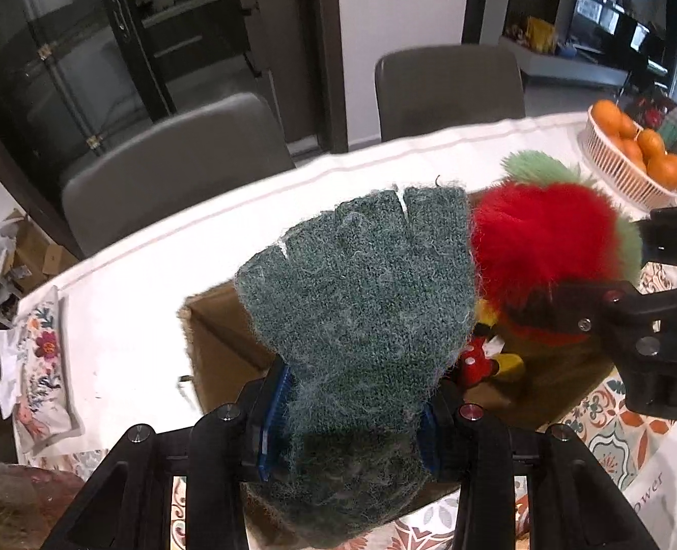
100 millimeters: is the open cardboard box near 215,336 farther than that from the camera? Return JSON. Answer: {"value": true}
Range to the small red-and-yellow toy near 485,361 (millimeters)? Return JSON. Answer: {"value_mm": 228}
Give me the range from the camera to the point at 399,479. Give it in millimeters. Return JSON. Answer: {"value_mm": 79}
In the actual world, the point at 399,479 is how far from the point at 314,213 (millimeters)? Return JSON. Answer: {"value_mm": 340}
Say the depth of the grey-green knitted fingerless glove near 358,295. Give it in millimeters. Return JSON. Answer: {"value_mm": 86}
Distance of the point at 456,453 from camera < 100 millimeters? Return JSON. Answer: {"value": true}
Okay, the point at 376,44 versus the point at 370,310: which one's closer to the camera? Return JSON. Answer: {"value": "point at 370,310"}
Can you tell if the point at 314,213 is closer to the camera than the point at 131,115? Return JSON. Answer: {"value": true}
